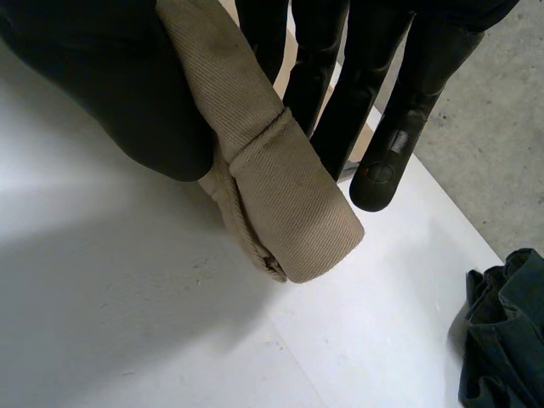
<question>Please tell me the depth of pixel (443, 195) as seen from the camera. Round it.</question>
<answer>0.58 m</answer>
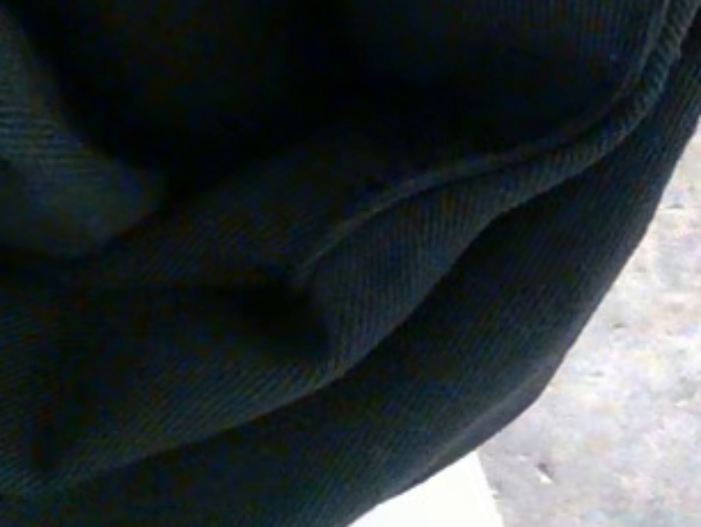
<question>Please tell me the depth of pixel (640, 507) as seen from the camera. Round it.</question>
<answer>0.57 m</answer>
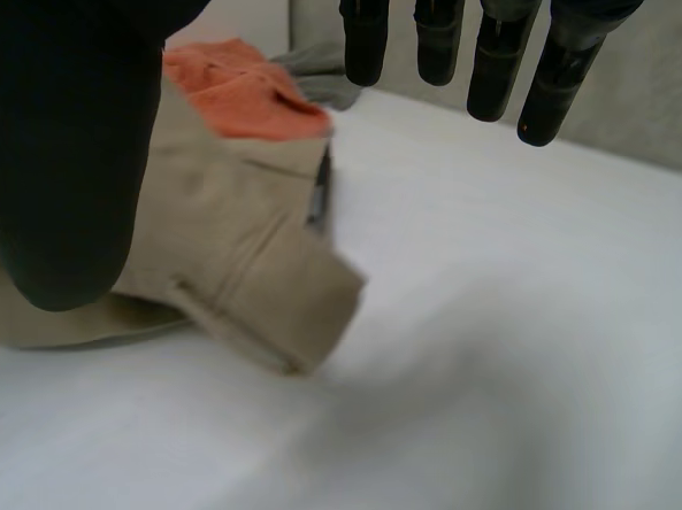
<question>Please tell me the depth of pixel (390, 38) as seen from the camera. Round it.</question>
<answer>0.76 m</answer>
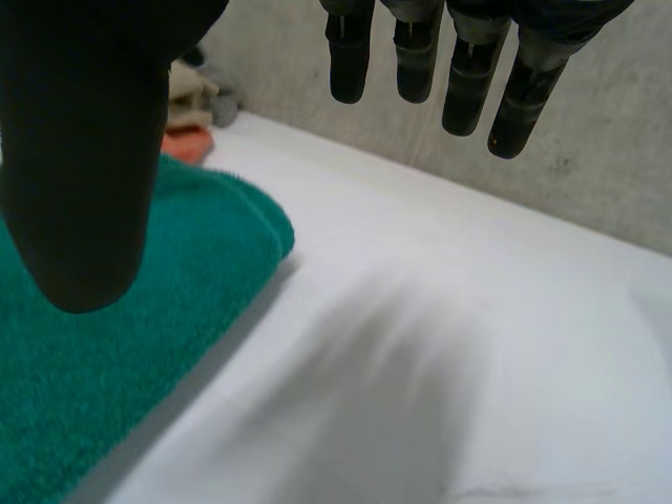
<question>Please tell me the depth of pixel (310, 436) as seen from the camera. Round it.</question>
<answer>0.18 m</answer>
